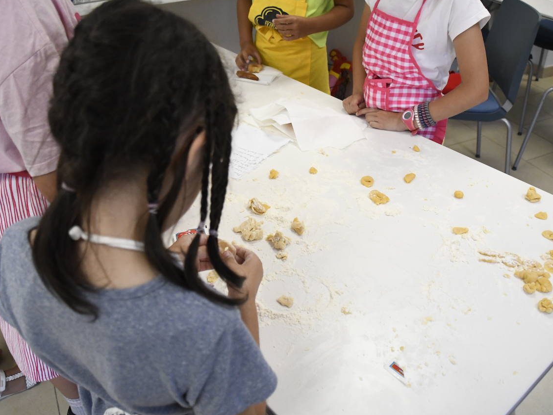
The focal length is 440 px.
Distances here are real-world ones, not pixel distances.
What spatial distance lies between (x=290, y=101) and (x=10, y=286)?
1.15m

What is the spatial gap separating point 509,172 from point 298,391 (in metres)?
2.32

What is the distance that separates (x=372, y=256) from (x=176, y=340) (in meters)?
0.60

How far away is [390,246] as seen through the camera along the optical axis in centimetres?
101

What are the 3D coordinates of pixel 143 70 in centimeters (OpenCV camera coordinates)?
(-13, -14, 44)

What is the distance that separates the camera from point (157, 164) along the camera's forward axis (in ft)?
1.52

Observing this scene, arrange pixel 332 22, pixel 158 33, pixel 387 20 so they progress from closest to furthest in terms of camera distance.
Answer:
1. pixel 158 33
2. pixel 387 20
3. pixel 332 22

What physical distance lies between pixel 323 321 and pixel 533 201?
0.67 m

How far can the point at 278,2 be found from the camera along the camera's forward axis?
1.70 metres

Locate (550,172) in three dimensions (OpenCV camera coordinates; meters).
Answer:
(1.68, -0.21, 2.70)

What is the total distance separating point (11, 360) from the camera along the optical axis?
1.74 m

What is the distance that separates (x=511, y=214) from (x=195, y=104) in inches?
36.0

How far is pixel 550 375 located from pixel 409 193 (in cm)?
107

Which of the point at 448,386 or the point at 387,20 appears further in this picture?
the point at 387,20

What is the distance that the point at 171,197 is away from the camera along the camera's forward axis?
1.61ft

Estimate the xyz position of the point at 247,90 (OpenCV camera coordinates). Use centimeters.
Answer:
(-11, -45, 166)

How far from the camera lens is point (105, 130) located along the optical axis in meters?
0.44

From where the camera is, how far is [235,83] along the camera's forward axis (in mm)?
645

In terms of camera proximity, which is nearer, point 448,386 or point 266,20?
point 448,386

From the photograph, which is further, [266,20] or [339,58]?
[339,58]

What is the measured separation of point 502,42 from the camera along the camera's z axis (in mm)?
2081

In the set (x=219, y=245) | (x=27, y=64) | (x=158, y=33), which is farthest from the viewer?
(x=219, y=245)

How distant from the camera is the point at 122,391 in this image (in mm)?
525
